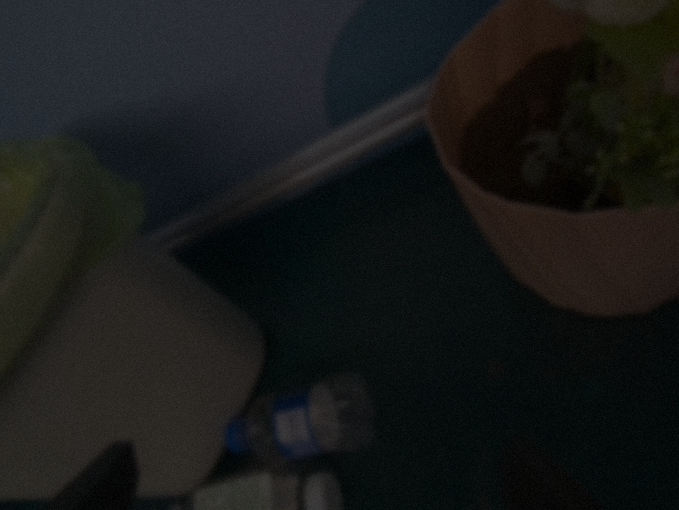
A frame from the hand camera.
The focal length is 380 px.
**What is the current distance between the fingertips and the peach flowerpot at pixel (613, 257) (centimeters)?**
21.2cm

